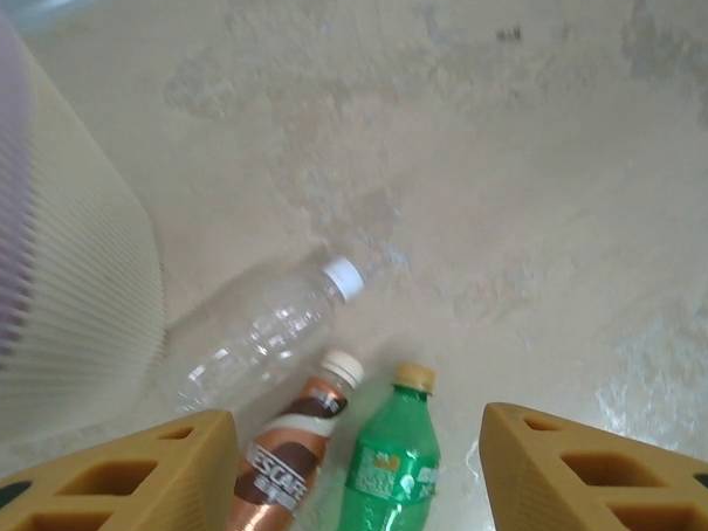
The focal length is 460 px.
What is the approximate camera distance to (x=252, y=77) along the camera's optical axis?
0.445 metres

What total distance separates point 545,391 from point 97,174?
1.219ft

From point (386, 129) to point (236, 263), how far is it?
0.191 metres

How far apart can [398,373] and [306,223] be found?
0.155 meters

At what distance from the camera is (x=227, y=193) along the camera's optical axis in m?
0.410

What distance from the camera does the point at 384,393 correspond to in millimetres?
370

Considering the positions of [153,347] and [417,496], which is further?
[153,347]

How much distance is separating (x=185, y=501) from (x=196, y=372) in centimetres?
31.7

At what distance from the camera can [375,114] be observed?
1.451 feet

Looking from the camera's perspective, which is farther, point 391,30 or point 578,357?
point 391,30

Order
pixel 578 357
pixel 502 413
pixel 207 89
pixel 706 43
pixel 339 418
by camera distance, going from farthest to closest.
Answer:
pixel 706 43 > pixel 207 89 > pixel 578 357 > pixel 339 418 > pixel 502 413

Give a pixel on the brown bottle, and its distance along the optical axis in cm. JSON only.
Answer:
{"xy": [291, 461], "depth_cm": 30.2}

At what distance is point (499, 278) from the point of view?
0.403 metres

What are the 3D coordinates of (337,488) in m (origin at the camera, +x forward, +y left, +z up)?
(0.349, 0.013, -0.170)

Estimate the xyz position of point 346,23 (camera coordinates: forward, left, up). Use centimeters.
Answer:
(47.1, 0.7, 25.3)

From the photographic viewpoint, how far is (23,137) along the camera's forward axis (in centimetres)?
20.1

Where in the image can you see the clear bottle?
(262, 338)

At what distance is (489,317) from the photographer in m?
0.393

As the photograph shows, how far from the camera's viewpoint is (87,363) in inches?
10.22
